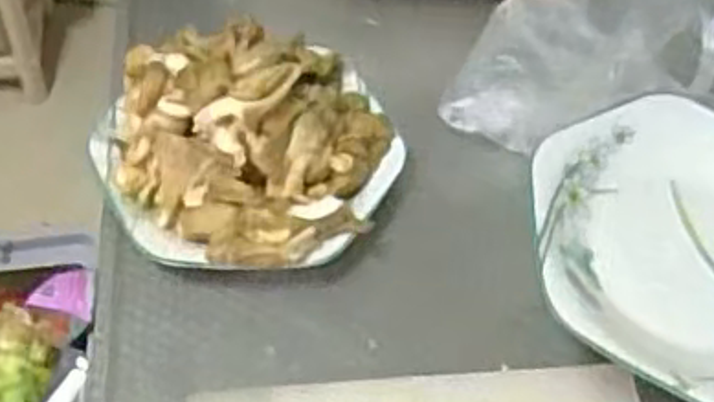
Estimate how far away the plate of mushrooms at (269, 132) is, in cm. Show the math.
Edge pixels: (92, 151), (407, 153)
Physical span ≈ 21.0 cm
Span in the image = √((407 − 92)² + (153 − 151)²) = 315 px
Focal length ≈ 1060 px
Distance from the camera = focal length × physical span ÷ span in the image = 1060 × 21.0 ÷ 315 = 70.7 cm
